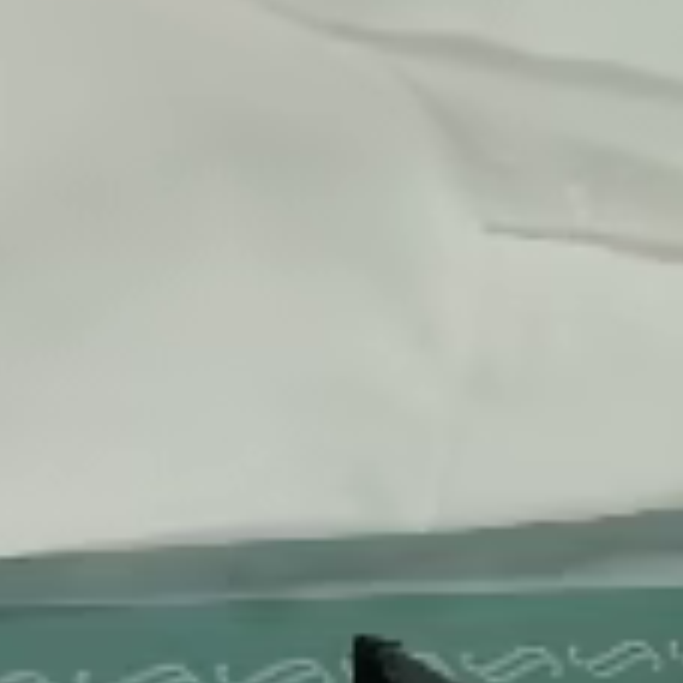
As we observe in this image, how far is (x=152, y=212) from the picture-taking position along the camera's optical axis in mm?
324

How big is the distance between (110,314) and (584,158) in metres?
0.140

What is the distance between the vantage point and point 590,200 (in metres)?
0.389

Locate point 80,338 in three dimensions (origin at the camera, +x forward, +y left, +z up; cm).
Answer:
(31.3, 5.7, 0.1)

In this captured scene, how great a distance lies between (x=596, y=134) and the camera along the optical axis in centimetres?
39.0

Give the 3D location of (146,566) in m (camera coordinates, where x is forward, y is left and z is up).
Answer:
(0.318, 0.043, -0.050)

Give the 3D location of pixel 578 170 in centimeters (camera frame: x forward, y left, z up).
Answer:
(38.7, -6.1, 4.4)

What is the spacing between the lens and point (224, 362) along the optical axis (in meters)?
0.331

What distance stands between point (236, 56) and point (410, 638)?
145mm

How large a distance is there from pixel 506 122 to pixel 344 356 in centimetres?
7.6

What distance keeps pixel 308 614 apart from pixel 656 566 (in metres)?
0.108

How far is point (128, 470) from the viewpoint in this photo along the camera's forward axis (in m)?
0.318

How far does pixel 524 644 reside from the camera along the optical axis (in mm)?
373

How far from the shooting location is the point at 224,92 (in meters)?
0.334

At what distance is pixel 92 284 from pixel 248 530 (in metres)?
0.068

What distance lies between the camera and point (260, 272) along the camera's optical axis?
1.106 feet

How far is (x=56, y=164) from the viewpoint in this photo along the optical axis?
0.312 m

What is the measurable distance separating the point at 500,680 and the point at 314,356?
98 mm
